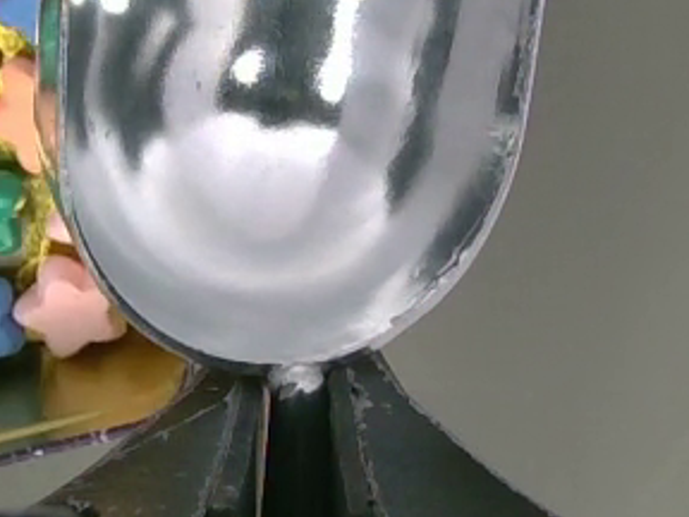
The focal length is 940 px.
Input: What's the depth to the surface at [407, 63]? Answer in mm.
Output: 108 mm
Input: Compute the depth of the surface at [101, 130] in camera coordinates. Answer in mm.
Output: 106 mm
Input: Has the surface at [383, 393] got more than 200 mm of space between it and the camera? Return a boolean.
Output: false
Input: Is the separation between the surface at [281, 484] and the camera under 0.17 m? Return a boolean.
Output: true
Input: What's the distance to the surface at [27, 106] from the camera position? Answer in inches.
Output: 7.2 in
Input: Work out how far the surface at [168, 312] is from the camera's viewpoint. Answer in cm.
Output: 11.0 cm
